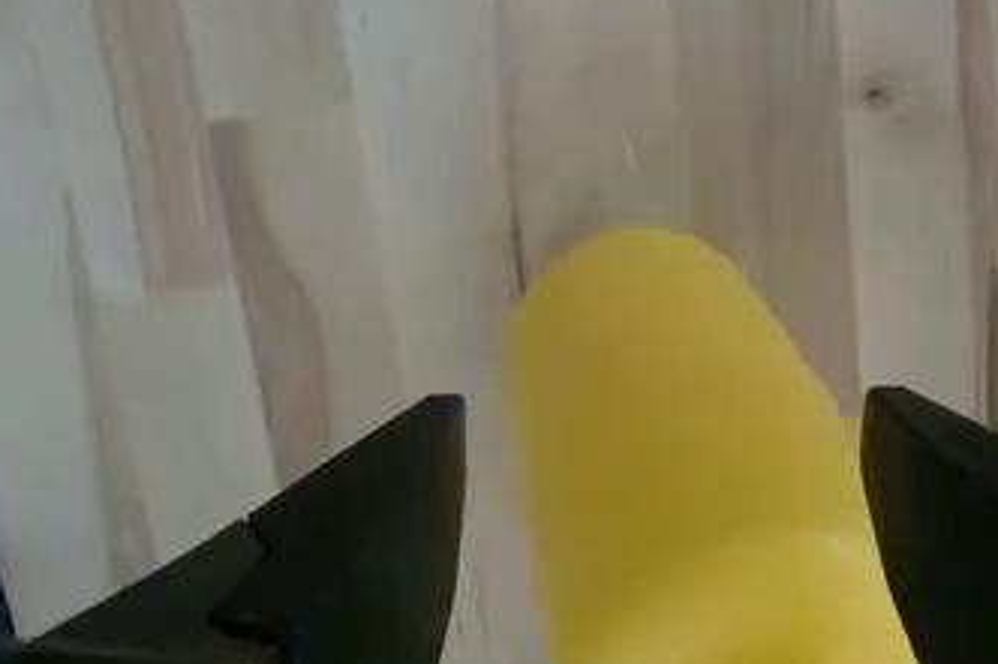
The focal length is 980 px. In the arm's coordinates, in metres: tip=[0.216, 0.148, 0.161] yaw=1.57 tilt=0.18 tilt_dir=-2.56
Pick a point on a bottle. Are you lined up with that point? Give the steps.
Bottle: at (686, 530)
Going straight down, the gripper lands at: (692, 218)
Gap right in the picture ~ 0.000 m
Gap up in the picture ~ -0.031 m
Picture right, in the arm's axes = (cos(yaw), sin(yaw)) = (cos(1.57), sin(1.57)) = (0.001, 1.000)
Picture up, in the arm's axes = (-sin(yaw), cos(yaw)) = (-1.000, 0.001)
Move = gap right * picture right + gap up * picture up = 0.000 * (0.001, 1.000) + (-0.031) * (-1.000, 0.001) = (0.031, 0.000) m
New position = tip + move = (0.216, 0.148) + (0.031, 0.000) = (0.247, 0.148) m
Length of the move = sqrt(0.031**2 + 0.000**2) = 0.031 m
Lined up (within 0.02 m)? 0.031 >= 0.02, so no
